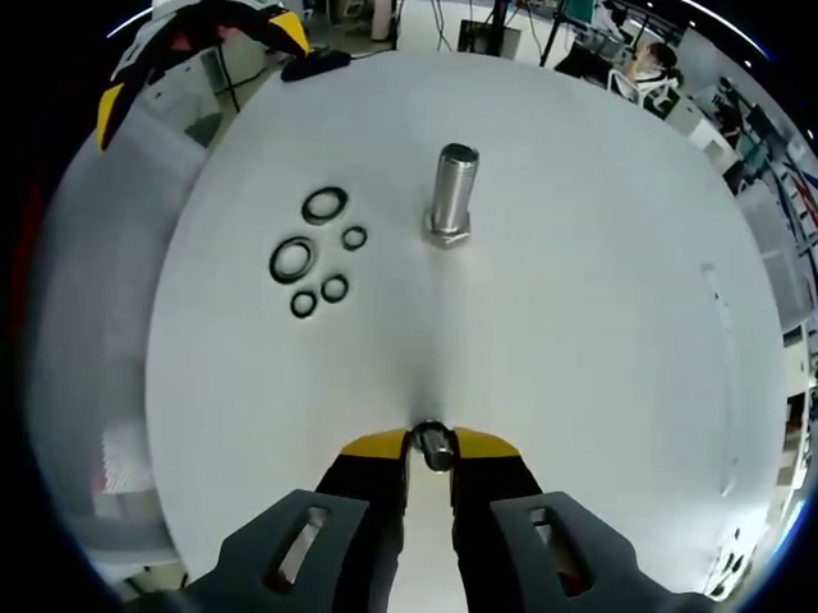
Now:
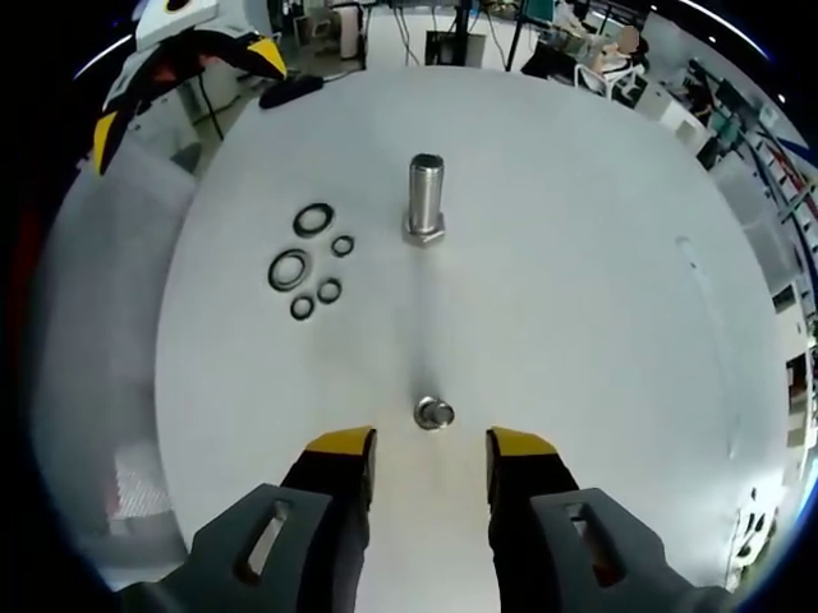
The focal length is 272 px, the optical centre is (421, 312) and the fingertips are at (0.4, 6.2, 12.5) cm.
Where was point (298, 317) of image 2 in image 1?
[299, 314]
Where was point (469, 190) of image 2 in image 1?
[498, 190]
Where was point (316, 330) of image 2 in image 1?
[317, 328]
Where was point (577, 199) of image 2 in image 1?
[608, 212]
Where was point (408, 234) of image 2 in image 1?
[428, 232]
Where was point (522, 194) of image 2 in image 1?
[553, 200]
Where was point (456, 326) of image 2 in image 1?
[472, 341]
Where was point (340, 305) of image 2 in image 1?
[346, 305]
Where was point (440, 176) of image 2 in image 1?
[473, 172]
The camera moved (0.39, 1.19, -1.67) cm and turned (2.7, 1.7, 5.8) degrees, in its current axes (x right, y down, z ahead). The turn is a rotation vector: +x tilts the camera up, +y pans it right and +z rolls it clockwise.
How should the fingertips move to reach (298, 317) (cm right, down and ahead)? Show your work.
In image 1: (299, 314)
Lens distortion: small
With the camera's turn undone = (299, 314) rotated by (-2.7, -1.7, -5.8) degrees = (290, 340)
Parallax in y = 340 - 317 = 23 px
Pixels from centre = 340 - 312 = 28 px
Depth = (focal length * move down - pixels from centre * move ahead) / parallax = (272 * 1.19 - 28 * (-1.67)) / 23 = (323.68 - (-46.76)) / 23 = 370.44 / 23 = 16.1 cm
Right of the camera ~ -7.8 cm
Down from the camera ~ 0.3 cm
Offset = (right, down, depth) - fingertips = (-7.8, 0.3, 16.1) - (0.4, 6.2, 12.5) = (-8.2, -5.9, 3.6) cm
If I closed now, would that point be between the fingertips? no
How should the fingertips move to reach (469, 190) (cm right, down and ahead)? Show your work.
In image 1: (498, 190)
Lens distortion: small
With the camera's turn undone = (498, 190) rotated by (-2.7, -1.7, -5.8) degrees = (476, 199)
Parallax in y = 199 - 190 = 9 px, too small to triangulate
Estimated depth ~ 21.3 cm
Right of the camera ~ 4.1 cm
Down from the camera ~ -10.4 cm
Offset = (right, down, depth) - fingertips = (4.1, -10.4, 21.3) - (0.4, 6.2, 12.5) = (3.7, -16.6, 8.8) cm
If I closed now, would that point be between the fingertips? no
